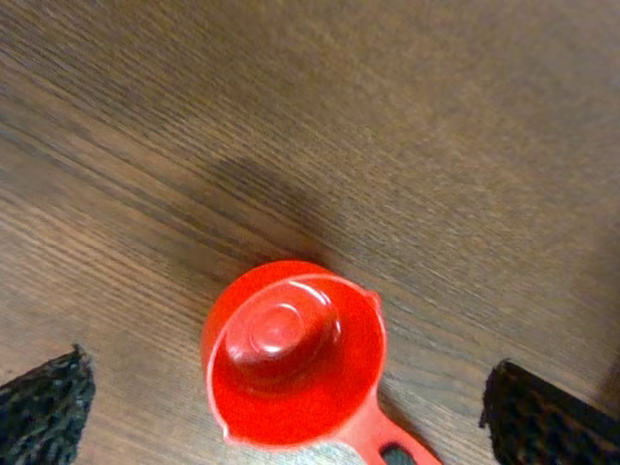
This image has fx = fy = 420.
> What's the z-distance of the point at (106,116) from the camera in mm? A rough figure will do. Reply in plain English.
The distance between the camera and the point at (106,116) comes out to 134 mm.
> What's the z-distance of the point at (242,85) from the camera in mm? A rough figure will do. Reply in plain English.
The distance between the camera and the point at (242,85) comes out to 146 mm.
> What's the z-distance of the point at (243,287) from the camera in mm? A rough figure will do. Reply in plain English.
The distance between the camera and the point at (243,287) comes out to 128 mm.
